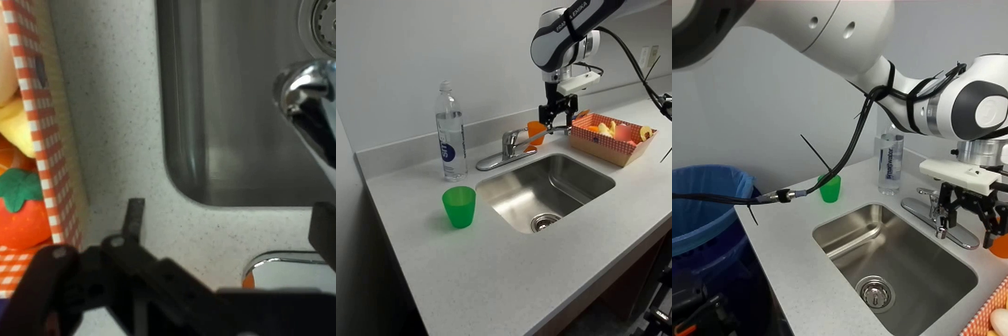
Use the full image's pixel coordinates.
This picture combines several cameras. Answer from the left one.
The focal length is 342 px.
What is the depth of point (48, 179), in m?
0.19
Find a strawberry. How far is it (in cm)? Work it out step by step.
Position in the image: (17, 223)
Opposite edges: (4, 172), (20, 249)
Size in pixels = sqrt((20 - 4)^2 + (249 - 172)^2) = 79 px
Actual size ≈ 5.2 cm
Depth = focal length * actual size / size in pixels = 342 * 5.2 / 79 = 22.5 cm
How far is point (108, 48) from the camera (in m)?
0.26
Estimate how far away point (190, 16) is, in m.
0.37
